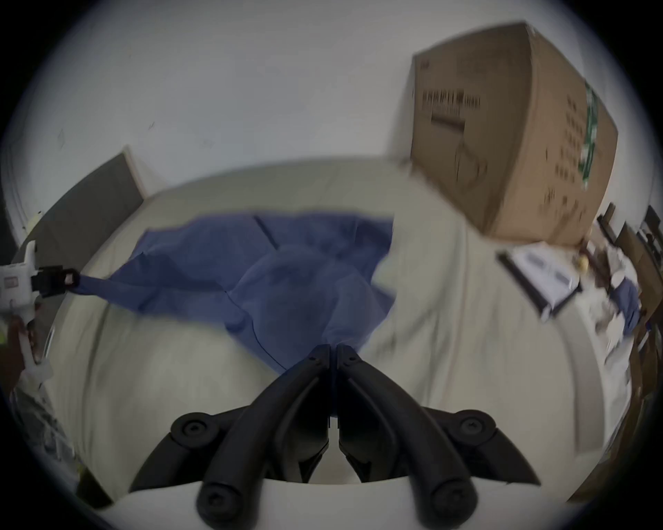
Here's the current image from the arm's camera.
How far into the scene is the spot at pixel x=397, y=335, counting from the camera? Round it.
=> 0.20 m, roughly.
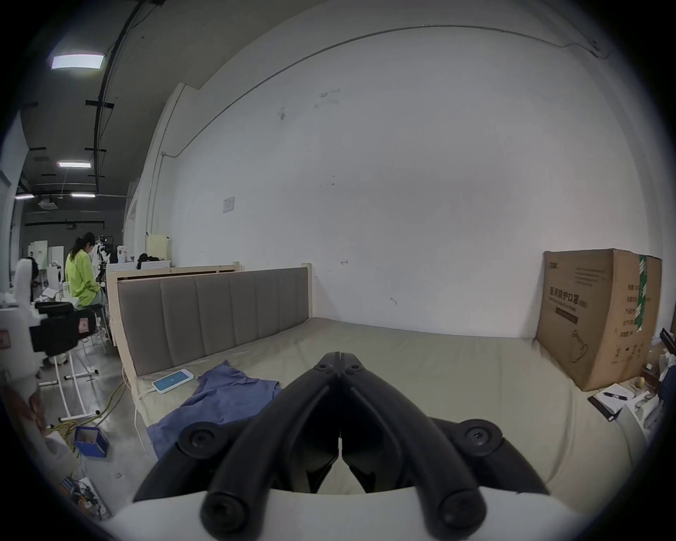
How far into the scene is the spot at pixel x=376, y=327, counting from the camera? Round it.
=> 1.16 m, roughly.
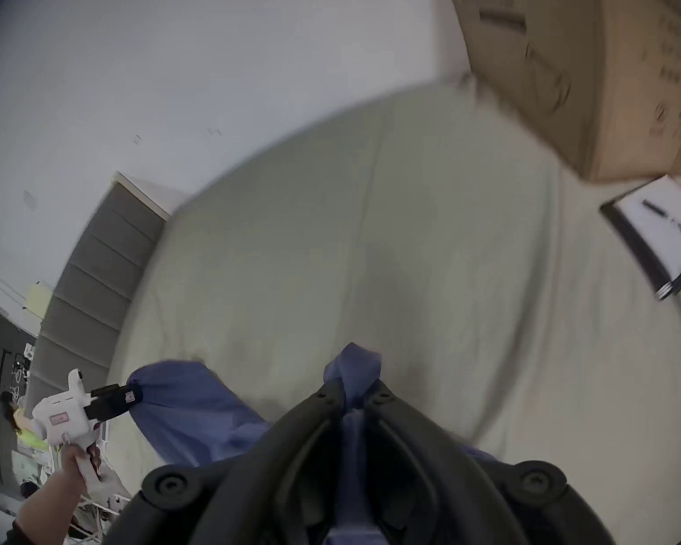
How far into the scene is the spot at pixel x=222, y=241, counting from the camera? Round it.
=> 0.62 m, roughly.
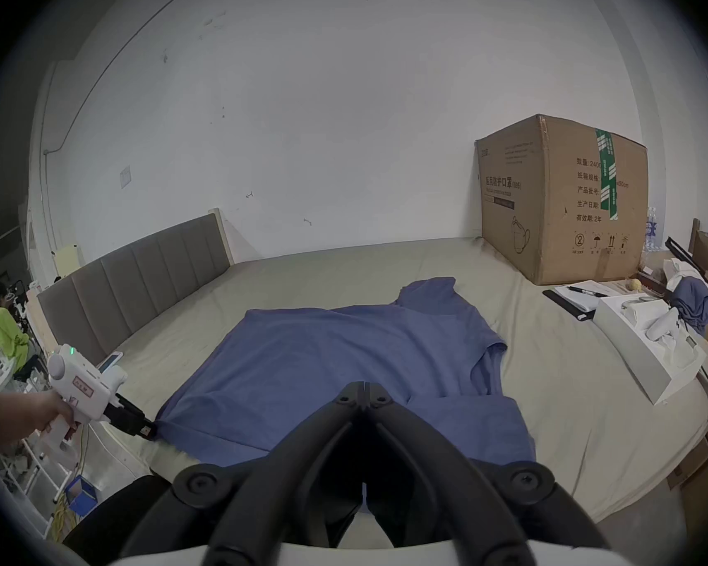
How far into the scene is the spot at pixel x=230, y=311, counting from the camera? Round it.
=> 0.73 m, roughly.
